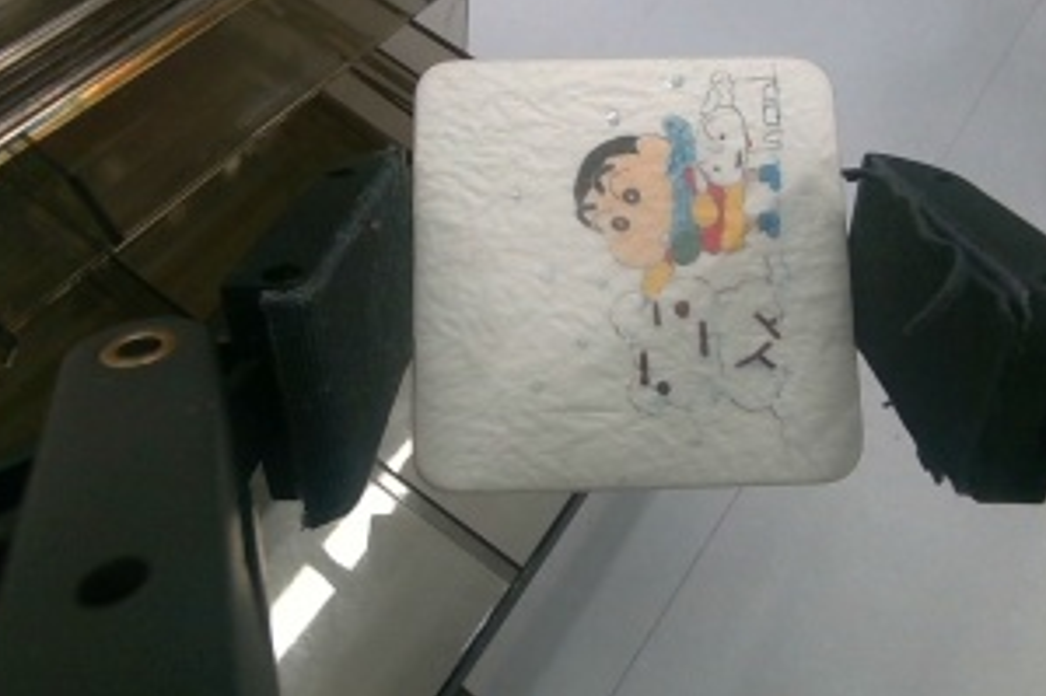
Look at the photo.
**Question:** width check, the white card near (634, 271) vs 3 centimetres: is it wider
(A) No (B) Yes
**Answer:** (B)

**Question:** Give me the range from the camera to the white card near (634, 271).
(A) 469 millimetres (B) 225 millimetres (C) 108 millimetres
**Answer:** (C)

